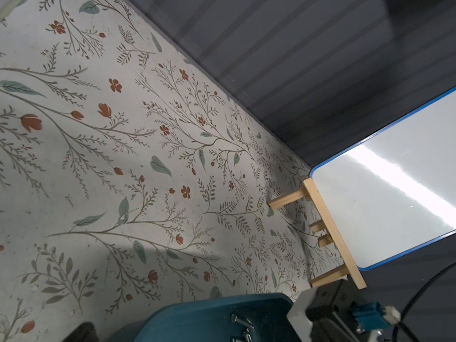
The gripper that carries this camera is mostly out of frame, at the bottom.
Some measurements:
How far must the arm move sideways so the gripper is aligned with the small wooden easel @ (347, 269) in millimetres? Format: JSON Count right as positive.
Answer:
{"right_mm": 267}
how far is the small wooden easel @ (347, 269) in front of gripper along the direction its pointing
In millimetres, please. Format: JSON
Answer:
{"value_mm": 279}
